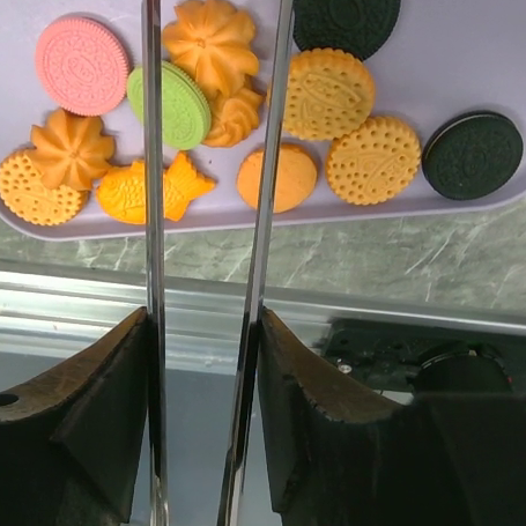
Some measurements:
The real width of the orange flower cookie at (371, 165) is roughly 0.048 m.
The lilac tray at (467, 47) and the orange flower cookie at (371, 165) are 0.066 m apart.
